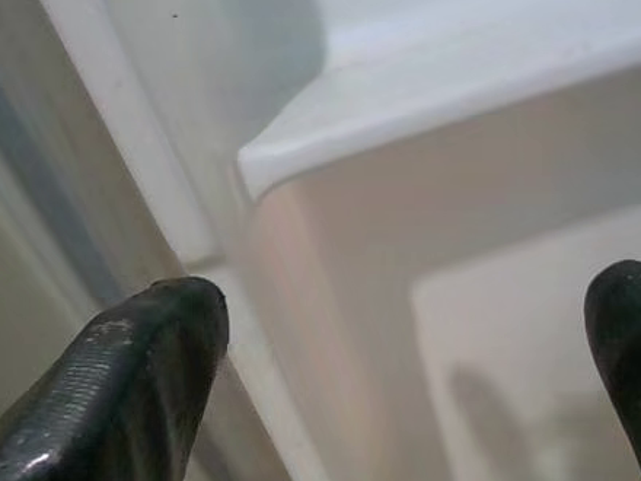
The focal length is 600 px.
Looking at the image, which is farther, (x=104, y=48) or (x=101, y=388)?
(x=104, y=48)

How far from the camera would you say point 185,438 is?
87 millimetres

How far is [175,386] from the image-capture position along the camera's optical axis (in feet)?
0.261

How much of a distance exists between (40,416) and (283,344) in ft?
0.354

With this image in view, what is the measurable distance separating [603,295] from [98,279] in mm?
200

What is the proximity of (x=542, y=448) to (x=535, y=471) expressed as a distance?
20 millimetres

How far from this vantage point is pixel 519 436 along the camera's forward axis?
12.94 inches

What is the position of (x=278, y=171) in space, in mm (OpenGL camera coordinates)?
(-10, 17, -152)

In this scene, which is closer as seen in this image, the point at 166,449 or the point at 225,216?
the point at 166,449

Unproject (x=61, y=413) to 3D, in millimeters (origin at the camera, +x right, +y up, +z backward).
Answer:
(-26, -18, -62)

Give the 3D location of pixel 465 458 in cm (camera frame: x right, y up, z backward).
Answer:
(8.5, -12.8, -33.3)

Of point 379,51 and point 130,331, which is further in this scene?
point 379,51

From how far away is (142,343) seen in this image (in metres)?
0.072

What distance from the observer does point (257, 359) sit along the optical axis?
151 mm

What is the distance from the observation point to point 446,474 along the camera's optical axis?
338mm

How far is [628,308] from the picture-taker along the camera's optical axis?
83 millimetres

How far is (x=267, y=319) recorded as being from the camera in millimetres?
157

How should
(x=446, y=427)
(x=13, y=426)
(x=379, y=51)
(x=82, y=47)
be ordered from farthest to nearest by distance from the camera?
(x=446, y=427) > (x=379, y=51) > (x=82, y=47) > (x=13, y=426)

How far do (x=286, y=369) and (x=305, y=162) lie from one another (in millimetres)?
56

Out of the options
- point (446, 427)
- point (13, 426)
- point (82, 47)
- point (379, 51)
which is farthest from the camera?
point (446, 427)

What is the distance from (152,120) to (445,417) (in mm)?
251

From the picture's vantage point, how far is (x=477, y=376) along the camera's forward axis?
0.303 m

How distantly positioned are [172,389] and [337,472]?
0.126m
